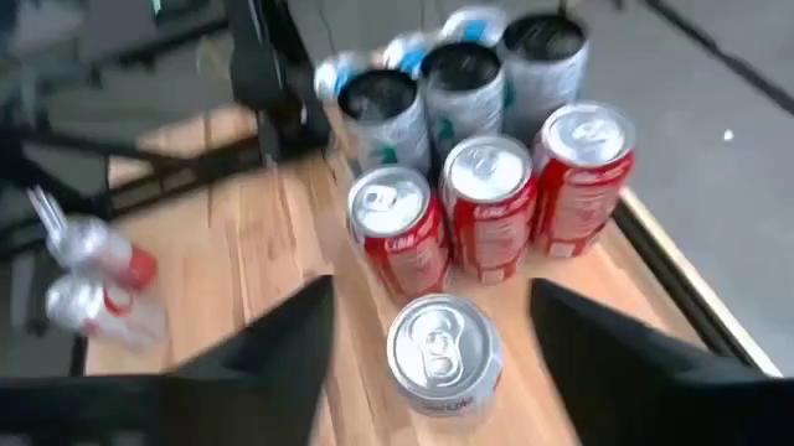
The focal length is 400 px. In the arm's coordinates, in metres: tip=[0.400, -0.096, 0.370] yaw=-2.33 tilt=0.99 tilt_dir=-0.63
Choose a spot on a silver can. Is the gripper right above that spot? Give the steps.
Silver can: pixel (443, 351)
Going straight down, the gripper lands at: (469, 389)
Offset right in the picture ≈ -0.012 m
Offset up in the picture ≈ 0.019 m
Picture right, in the arm's axes = (cos(yaw), sin(yaw)) = (cos(-2.33), sin(-2.33)) = (-0.688, -0.725)
Picture up, in the arm's axes = (-sin(yaw), cos(yaw)) = (0.725, -0.688)
Move = offset right · picture right + offset up · picture up = -0.012 · (-0.688, -0.725) + 0.019 · (0.725, -0.688) = (0.022, -0.004) m
Goal = tip + move = (0.400, -0.096) + (0.022, -0.004) = (0.422, -0.100) m
Distance to move = √(0.022² + (-0.004)²) = 0.022 m
Lined up (within 0.02 m)? 0.022 ≥ 0.02, so no
